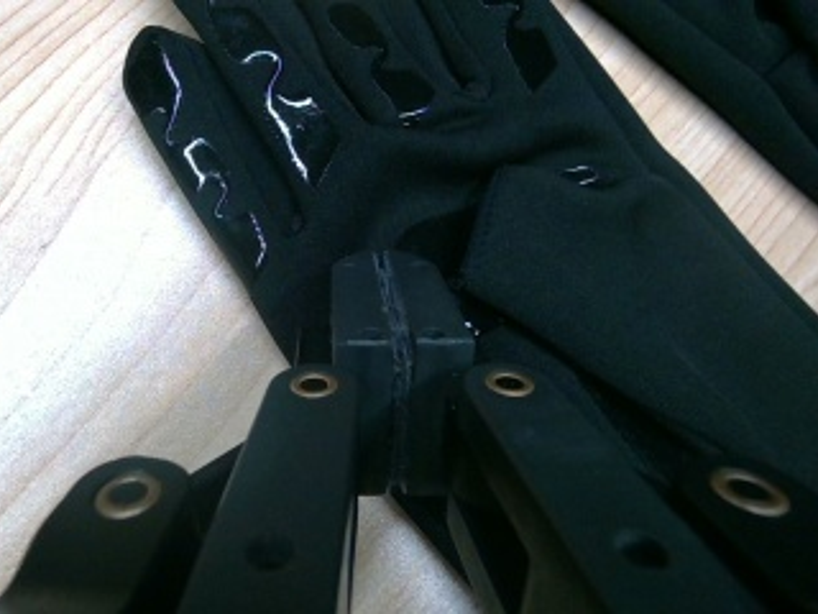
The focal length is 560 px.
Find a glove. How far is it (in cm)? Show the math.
Pixel: (420, 126)
Opposite edges: (129, 91), (794, 292)
Apparent span = √((794 − 129)² + (292 − 91)²) = 695 px
True span ≈ 15.5 cm
Depth = focal length × true span / apparent span = 560 × 15.5 / 695 = 12.5 cm
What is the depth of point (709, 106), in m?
0.149
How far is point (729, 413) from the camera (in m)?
0.109
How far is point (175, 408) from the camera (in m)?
0.106
